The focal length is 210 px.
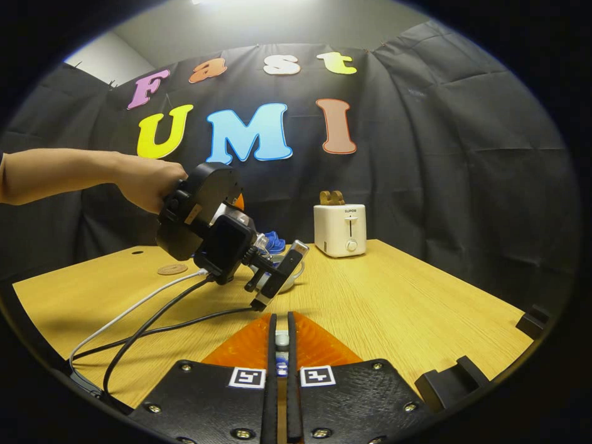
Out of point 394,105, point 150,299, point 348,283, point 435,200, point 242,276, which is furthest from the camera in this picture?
point 394,105

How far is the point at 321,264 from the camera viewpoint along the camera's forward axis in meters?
0.511

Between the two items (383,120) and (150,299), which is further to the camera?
(383,120)

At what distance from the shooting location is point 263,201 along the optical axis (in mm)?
751

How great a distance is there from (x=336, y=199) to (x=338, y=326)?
46.0cm

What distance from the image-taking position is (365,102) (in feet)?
2.453

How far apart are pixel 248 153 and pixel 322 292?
0.631 meters

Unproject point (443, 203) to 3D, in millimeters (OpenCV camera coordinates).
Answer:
(552, -80, 598)

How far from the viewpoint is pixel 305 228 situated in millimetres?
781

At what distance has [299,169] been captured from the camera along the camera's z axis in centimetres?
74.9

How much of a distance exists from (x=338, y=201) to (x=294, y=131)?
38.6 centimetres

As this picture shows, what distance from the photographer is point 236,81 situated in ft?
2.311

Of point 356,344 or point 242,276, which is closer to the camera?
point 356,344

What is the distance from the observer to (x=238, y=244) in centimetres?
19.0

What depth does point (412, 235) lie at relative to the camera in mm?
715

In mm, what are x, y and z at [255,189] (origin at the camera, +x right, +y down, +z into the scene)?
(-151, -139, 742)

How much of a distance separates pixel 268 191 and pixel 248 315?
565 millimetres

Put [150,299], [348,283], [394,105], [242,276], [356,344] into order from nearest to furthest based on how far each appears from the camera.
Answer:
[356,344], [150,299], [348,283], [242,276], [394,105]

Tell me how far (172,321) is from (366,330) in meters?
0.272

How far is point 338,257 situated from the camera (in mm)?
565

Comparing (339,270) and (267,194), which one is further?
(267,194)

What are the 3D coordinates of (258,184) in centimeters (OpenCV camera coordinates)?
(-14.1, -16.0, 74.0)

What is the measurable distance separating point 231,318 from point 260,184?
23.06 inches
